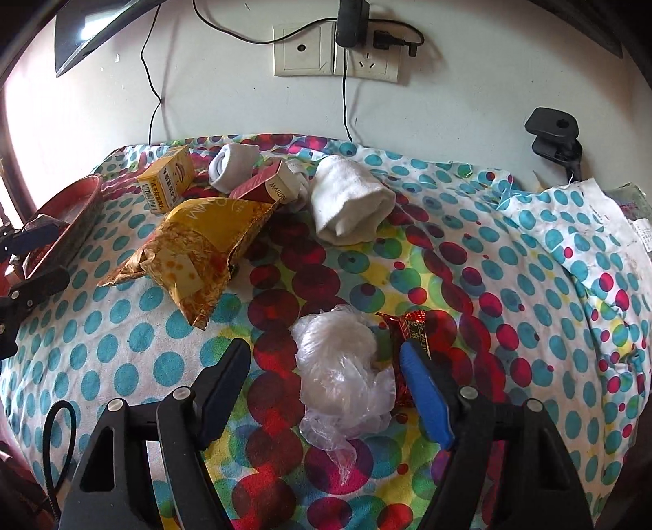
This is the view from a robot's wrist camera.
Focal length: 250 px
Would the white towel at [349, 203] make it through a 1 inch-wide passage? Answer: Nope.
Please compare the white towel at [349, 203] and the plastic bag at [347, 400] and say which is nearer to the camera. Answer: The plastic bag.
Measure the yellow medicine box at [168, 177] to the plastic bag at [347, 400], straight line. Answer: 11.1 inches.
